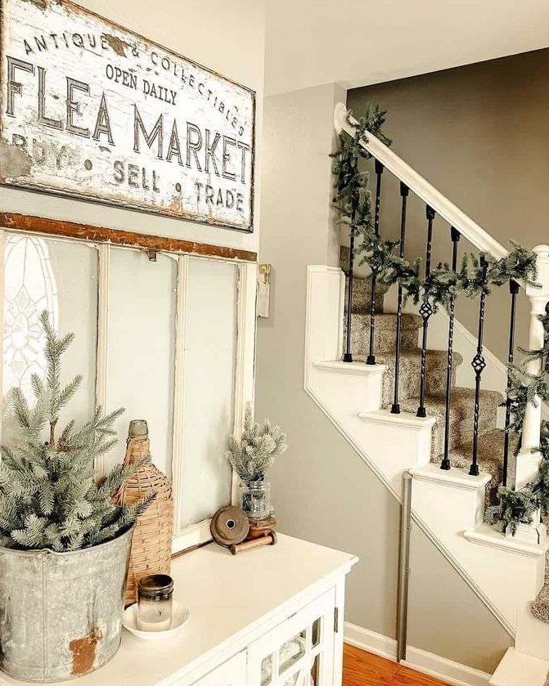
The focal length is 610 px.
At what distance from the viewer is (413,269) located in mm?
2712

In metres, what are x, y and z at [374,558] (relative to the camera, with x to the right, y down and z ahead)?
(0.44, 0.96, 2.73)

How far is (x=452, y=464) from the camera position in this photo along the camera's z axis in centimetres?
265

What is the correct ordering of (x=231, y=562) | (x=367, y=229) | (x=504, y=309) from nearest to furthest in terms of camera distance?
(x=231, y=562)
(x=367, y=229)
(x=504, y=309)

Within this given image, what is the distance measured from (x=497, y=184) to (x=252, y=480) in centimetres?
255

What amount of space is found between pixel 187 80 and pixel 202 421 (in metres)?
0.90

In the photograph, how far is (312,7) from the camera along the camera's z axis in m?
2.28

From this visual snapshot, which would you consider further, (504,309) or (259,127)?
(504,309)

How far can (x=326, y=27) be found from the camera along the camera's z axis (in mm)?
2416

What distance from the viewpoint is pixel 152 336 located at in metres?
1.54

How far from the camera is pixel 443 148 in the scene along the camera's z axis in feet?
12.1

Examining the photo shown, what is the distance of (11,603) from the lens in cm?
105

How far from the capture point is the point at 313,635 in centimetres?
154

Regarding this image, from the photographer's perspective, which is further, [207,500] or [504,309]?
[504,309]

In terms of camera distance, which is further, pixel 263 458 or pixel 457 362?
pixel 457 362

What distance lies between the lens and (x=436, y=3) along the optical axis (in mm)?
2229

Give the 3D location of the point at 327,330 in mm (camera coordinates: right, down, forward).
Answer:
(252, -58, 2921)

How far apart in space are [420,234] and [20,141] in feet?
9.58

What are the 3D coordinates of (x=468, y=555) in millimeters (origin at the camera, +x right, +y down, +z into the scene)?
(770, 845, 2445)

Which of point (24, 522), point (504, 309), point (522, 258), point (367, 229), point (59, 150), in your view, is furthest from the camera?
point (504, 309)

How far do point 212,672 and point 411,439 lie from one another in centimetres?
159

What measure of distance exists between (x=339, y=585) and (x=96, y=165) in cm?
120

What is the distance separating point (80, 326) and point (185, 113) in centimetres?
61
